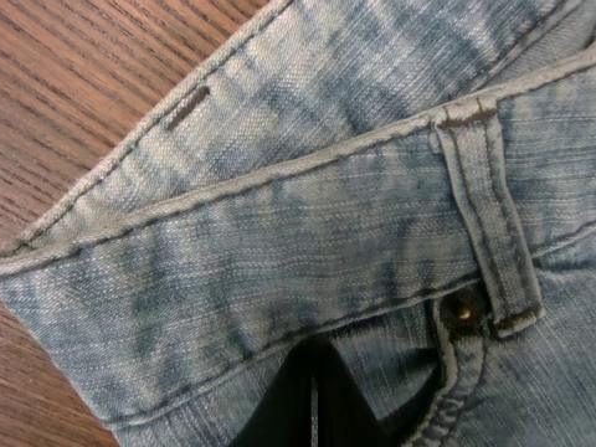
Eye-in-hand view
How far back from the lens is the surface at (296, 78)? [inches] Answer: Approx. 3.2 inches.
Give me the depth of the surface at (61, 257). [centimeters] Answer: Approx. 8.4 centimeters.
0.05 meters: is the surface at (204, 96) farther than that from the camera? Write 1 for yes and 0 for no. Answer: 1
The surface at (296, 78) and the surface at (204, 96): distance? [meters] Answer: Approx. 0.019 meters.
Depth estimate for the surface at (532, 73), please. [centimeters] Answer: Approx. 8.2 centimeters.
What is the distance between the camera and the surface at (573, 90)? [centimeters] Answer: Approx. 8.1 centimeters.
